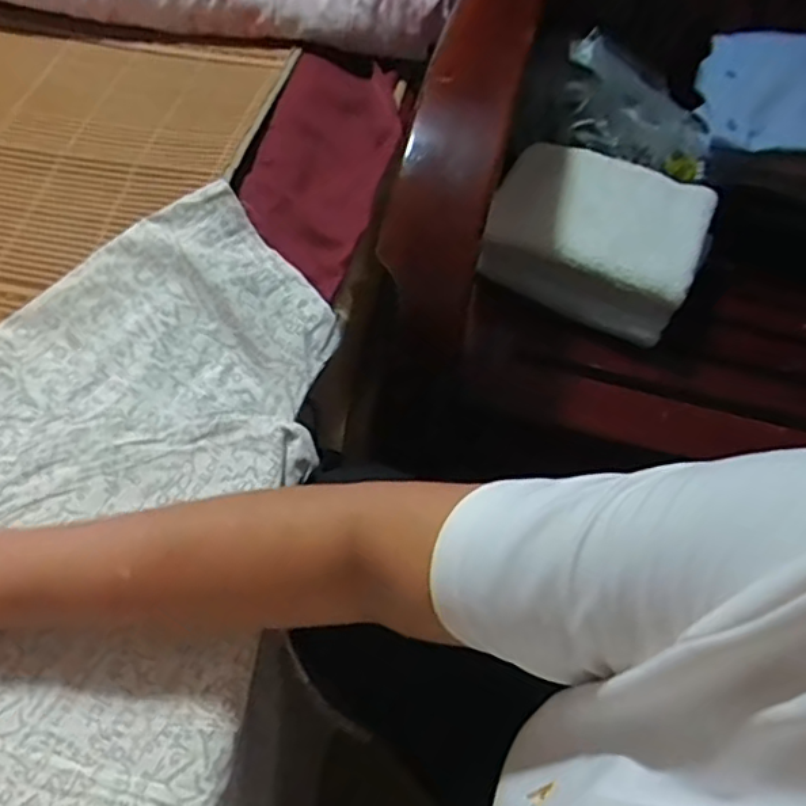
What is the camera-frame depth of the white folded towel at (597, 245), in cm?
75.5
